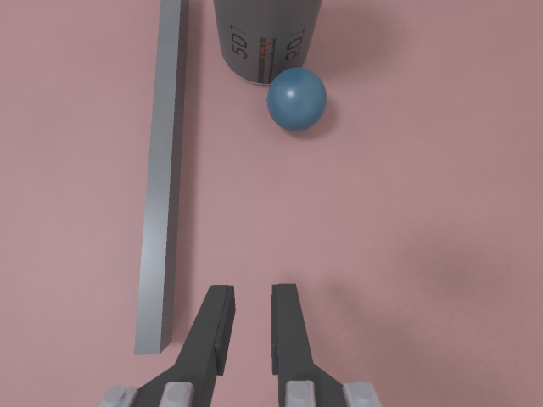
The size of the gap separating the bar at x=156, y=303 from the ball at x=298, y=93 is 5.8 cm.
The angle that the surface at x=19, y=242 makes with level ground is 0°.
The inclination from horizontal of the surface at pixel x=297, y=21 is 90°.
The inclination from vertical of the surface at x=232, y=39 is 0°.
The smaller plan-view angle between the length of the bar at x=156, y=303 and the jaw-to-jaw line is 90°.
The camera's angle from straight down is 12°.
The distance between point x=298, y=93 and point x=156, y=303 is 14.4 cm.
